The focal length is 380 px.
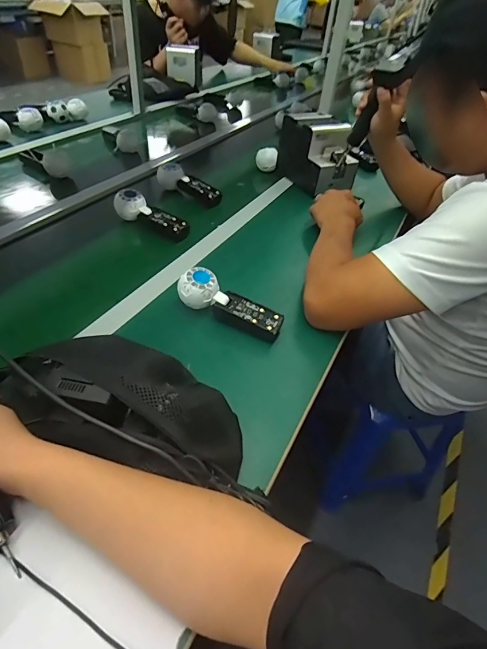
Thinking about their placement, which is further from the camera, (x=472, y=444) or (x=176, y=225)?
(x=472, y=444)

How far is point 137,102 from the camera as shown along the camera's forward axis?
1382 mm

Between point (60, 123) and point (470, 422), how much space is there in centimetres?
171.7

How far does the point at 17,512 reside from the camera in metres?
0.38

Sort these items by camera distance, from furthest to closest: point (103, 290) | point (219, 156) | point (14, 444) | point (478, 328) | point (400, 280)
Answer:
point (219, 156)
point (103, 290)
point (478, 328)
point (400, 280)
point (14, 444)

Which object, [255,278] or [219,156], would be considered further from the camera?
[219,156]

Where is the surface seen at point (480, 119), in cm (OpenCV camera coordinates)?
(34.9, -30.2, 56.2)

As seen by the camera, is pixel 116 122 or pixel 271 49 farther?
pixel 271 49

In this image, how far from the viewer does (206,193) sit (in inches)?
35.33

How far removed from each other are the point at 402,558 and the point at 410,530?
3.23 inches

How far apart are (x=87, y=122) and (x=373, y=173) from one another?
3.206ft

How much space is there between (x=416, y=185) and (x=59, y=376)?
85.2 centimetres

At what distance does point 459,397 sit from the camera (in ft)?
2.38

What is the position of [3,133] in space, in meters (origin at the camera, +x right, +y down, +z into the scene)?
(-0.684, -0.547, 1.089)

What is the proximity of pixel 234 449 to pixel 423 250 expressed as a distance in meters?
0.35

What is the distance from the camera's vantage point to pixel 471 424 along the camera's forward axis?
52.38 inches

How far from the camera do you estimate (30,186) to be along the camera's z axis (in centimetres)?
111.9

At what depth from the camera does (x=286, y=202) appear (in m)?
0.94

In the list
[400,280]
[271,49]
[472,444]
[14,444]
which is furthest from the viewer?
[271,49]

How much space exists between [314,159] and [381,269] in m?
0.54

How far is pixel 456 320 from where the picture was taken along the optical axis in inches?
24.44

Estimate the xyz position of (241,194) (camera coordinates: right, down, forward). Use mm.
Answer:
(-6, -384, 1124)

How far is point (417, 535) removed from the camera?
113.3 cm
